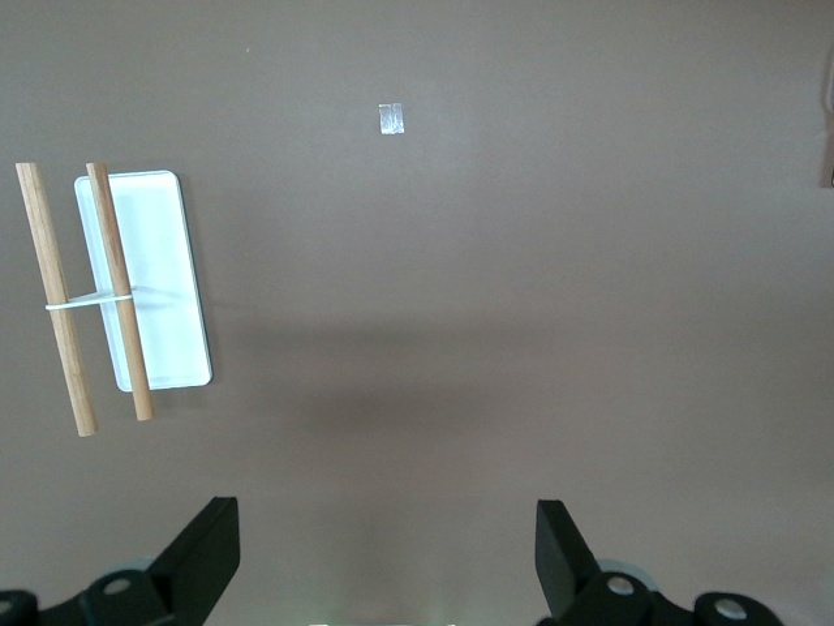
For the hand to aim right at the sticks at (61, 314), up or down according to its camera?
up
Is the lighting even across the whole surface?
No, there are soft, darker shadow patches around the middle and brighter areas elsewhere.
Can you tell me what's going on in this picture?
A black two-fingered gripper is seen above a plain grey-brown surface with a pale rounded rectangular object, two light wooden rods joined by a thin white piece, and a small shiny silvery patch.
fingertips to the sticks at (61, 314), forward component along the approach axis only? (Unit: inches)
10.9
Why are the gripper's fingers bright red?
They aren't red; the gripper's fingers are black.
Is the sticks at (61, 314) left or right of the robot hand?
left
